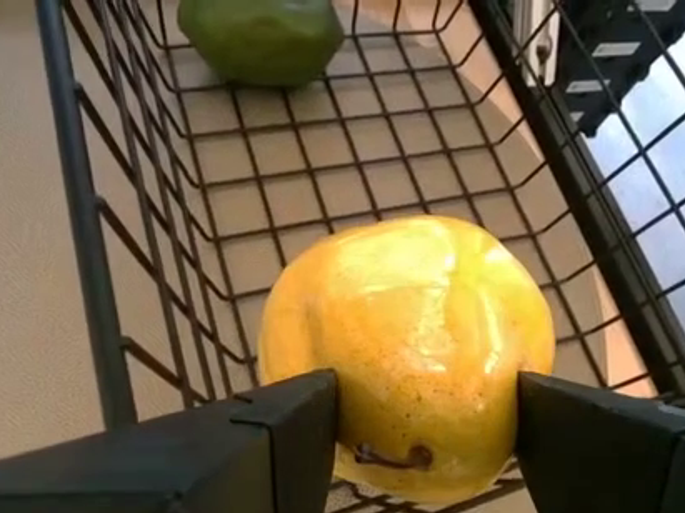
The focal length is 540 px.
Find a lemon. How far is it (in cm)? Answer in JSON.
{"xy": [405, 353], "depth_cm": 10.8}
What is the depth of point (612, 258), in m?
0.28
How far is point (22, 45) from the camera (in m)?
0.27
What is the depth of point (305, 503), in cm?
8.2
